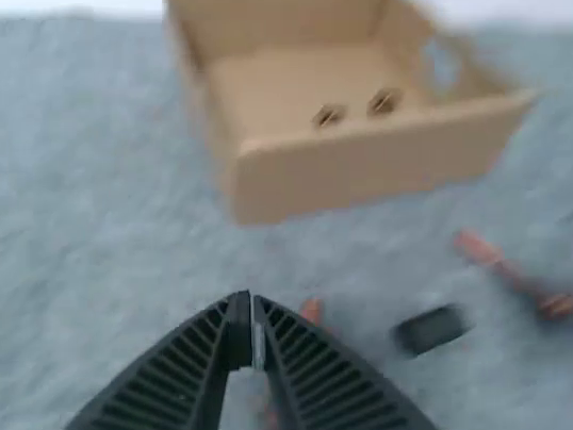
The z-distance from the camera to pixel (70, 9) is 438 millimeters.
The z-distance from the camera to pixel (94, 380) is 226 millimeters.
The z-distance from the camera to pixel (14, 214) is 284 millimeters.
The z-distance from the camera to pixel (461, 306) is 273 millimeters.
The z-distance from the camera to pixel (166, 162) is 326 millimeters.
